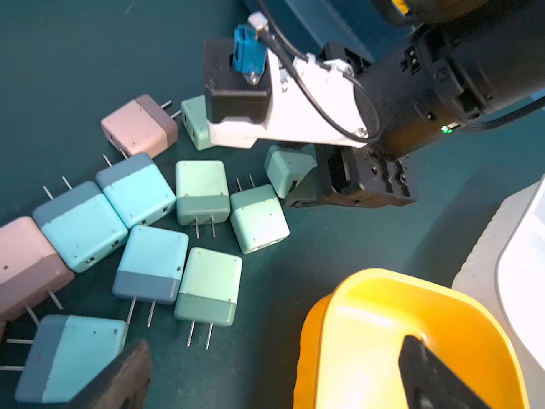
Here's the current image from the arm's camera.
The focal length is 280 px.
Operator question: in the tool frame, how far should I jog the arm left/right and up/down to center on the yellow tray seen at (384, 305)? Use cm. 9.2 centimetres right / 10.9 centimetres down.
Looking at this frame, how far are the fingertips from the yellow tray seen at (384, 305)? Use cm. About 17.6 centimetres.
